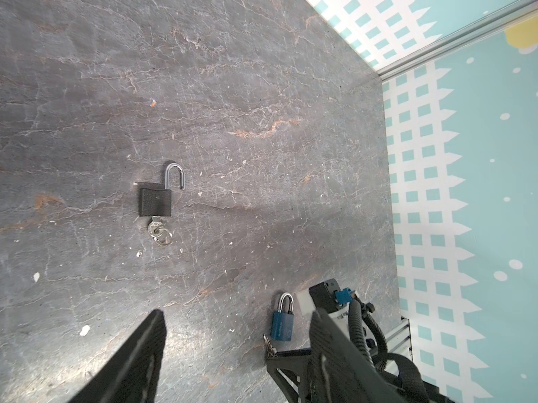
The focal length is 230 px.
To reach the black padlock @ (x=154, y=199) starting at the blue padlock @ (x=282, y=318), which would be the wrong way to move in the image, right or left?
right
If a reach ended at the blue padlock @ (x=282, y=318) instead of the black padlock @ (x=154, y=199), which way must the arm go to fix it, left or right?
left
